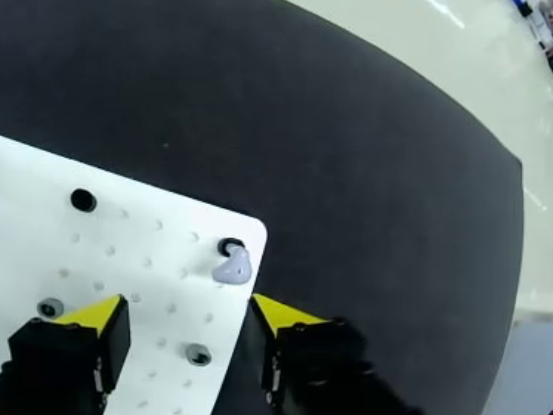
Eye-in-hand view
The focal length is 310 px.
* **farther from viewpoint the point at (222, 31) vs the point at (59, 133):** point at (222, 31)
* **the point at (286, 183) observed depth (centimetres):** 19.2
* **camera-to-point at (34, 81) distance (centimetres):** 13.8
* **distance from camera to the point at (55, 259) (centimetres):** 12.9
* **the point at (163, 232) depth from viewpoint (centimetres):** 15.4
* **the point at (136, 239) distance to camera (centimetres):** 14.8
